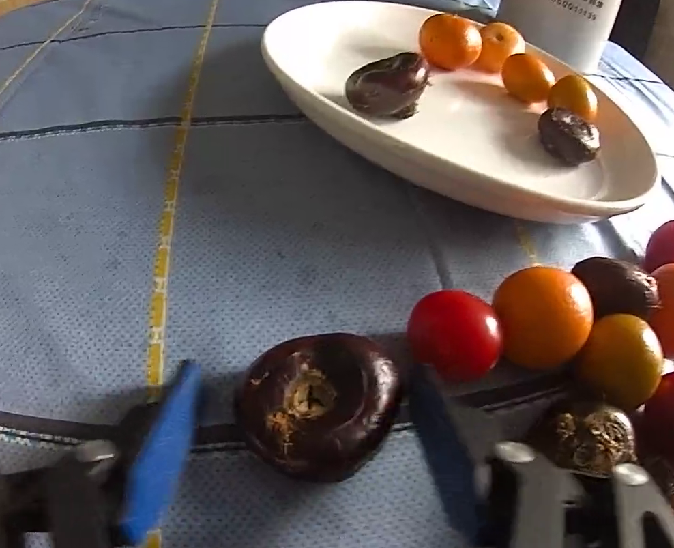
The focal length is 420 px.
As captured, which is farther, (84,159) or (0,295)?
(84,159)

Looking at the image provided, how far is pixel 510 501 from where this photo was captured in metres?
0.07

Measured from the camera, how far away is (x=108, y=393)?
113 millimetres

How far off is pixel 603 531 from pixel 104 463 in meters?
0.10

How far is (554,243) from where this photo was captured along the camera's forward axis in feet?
0.61

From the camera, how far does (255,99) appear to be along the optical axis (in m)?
0.23

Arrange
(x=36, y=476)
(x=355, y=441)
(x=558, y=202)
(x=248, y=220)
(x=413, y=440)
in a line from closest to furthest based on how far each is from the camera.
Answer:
1. (x=36, y=476)
2. (x=355, y=441)
3. (x=413, y=440)
4. (x=558, y=202)
5. (x=248, y=220)

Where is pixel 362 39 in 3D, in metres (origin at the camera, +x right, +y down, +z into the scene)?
(0.022, -0.174, 0.278)

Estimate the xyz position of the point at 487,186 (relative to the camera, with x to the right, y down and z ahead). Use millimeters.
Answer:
(55, -31, 144)

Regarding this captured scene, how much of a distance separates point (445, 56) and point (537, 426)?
0.815ft

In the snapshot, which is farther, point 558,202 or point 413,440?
point 558,202

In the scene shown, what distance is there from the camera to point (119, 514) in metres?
0.06

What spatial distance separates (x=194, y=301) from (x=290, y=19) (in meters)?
0.20

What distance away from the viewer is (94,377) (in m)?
0.12

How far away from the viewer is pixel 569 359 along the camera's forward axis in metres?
0.12

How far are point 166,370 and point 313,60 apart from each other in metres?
0.20

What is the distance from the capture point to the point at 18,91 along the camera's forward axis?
0.700 ft

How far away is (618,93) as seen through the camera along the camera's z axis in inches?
14.77

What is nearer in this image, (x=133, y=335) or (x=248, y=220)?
(x=133, y=335)

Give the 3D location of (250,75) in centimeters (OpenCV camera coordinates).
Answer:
(-5.4, -12.8, 24.4)

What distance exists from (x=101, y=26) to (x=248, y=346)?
35.5 cm

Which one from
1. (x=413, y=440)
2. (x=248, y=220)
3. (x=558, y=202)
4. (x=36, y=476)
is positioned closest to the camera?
(x=36, y=476)

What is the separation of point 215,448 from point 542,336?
10.5cm
